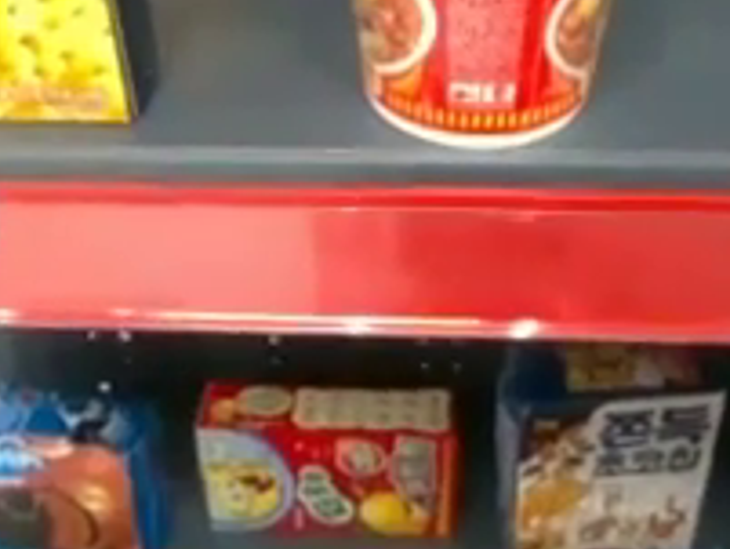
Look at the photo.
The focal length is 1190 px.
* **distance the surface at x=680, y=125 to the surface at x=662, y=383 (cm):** 27.5
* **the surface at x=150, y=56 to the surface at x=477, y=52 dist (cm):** 9.1
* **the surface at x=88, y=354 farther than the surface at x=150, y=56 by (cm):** 33.6
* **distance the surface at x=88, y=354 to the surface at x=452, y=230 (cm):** 40.1
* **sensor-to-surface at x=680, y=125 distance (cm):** 30.7
